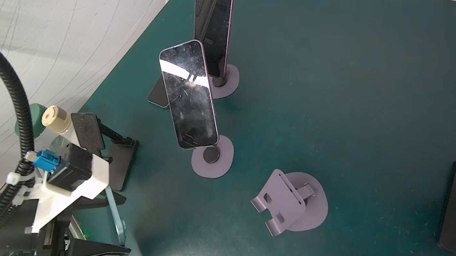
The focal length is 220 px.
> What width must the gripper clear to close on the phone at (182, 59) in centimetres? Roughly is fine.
roughly 7 cm
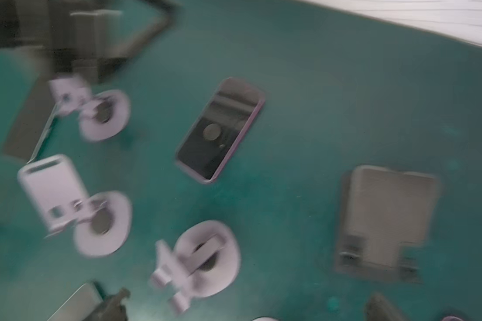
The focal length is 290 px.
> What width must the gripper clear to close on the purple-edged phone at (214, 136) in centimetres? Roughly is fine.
roughly 7 cm
